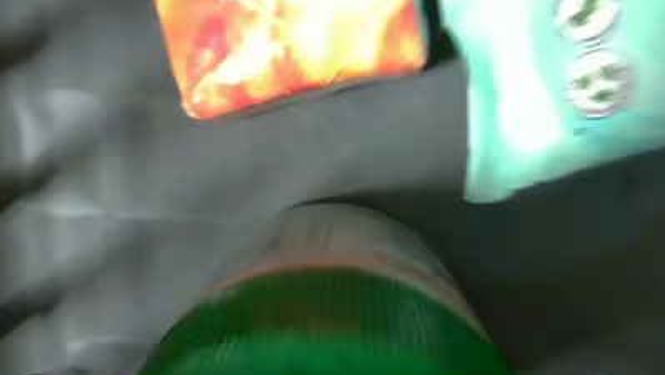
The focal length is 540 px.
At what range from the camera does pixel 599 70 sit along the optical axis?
0.118 meters

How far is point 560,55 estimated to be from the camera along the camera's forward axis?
0.390 ft

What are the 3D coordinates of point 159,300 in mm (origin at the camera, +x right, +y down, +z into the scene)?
(-50, 32, 152)

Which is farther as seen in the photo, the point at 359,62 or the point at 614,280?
the point at 614,280

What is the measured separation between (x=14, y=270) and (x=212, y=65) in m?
0.089

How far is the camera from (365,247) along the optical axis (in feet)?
0.324

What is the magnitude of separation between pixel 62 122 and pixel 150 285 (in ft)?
0.166

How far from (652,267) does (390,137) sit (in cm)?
7.7

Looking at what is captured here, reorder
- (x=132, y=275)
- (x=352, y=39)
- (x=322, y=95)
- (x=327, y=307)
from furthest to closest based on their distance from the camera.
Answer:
1. (x=132, y=275)
2. (x=322, y=95)
3. (x=352, y=39)
4. (x=327, y=307)

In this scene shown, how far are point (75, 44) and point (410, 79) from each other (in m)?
0.087

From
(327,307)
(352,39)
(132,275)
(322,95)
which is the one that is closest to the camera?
(327,307)

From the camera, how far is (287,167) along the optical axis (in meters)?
0.145

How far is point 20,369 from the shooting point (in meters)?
0.153

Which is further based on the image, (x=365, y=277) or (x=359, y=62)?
(x=359, y=62)

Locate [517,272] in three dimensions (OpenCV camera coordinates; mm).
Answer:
(49, 23, 146)

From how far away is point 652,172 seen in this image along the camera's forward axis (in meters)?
0.140

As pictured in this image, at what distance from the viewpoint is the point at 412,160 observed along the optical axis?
143mm

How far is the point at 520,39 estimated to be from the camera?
0.119m

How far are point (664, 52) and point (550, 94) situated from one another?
2.4cm

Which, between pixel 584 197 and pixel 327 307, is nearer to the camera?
pixel 327 307

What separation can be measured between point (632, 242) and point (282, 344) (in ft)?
0.384

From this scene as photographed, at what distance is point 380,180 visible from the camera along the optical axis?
144 mm

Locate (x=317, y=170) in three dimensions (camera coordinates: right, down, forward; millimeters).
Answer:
(-4, -4, 145)
